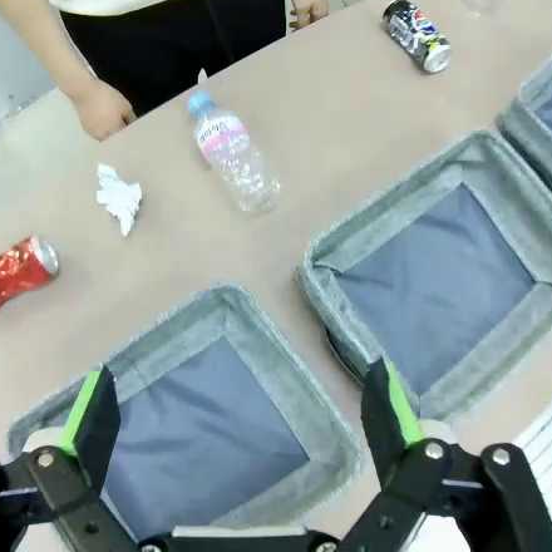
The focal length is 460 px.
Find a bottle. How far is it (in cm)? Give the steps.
Position in the image: (222, 134)
Edges: (211, 165), (250, 139)
Span in the image = √((250 − 211)² + (165 − 139)²) = 47 px
Real span ≈ 5.4 cm
Depth = focal length × real span / span in the image = 460 × 5.4 / 47 = 52.9 cm
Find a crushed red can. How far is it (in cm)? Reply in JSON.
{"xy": [26, 266], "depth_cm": 48.5}
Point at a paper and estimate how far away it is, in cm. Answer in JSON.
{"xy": [122, 197], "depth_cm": 51.6}
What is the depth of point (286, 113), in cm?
55.3
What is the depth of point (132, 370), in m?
0.468
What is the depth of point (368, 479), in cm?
41.5
